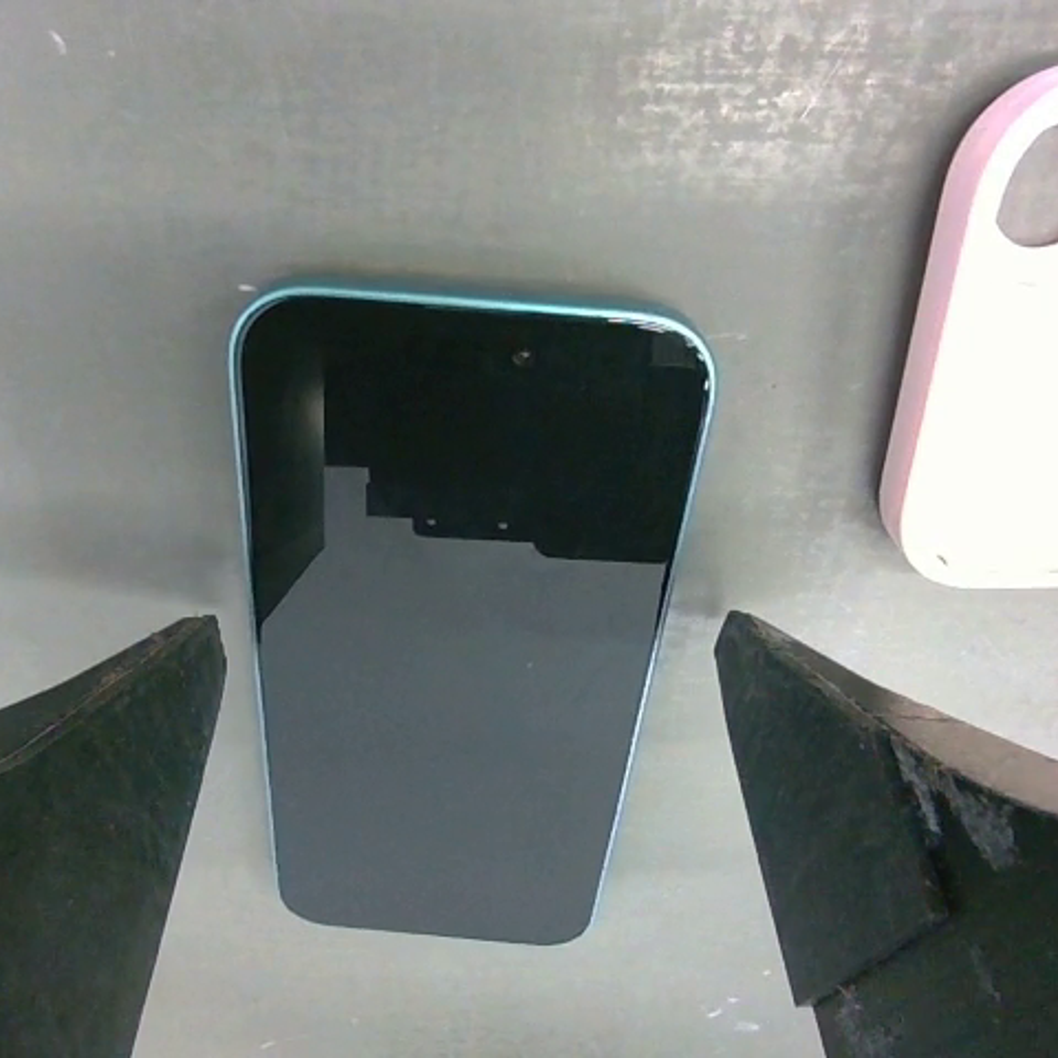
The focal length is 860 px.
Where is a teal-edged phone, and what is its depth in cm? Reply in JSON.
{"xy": [468, 596], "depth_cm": 14.7}
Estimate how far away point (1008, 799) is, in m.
0.07
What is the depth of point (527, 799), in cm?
17.1
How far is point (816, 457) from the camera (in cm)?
13.9
